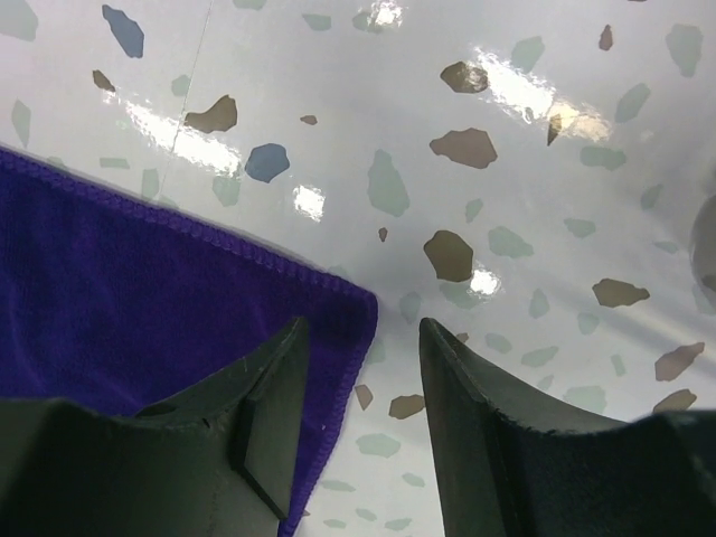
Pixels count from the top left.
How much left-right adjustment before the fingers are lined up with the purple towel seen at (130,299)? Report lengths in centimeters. 9.2 centimeters left
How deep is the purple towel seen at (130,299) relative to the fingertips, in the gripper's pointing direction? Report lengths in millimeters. approx. 21 millimeters
